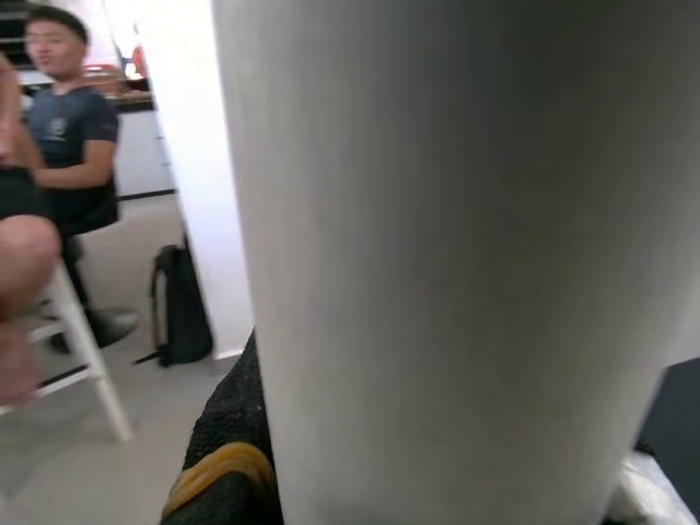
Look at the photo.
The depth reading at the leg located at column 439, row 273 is 0.051 m.
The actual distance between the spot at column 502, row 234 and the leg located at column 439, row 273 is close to 0.008 m.
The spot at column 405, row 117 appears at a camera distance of 0.046 m.
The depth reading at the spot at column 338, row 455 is 0.063 m.
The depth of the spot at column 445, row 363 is 0.055 m.
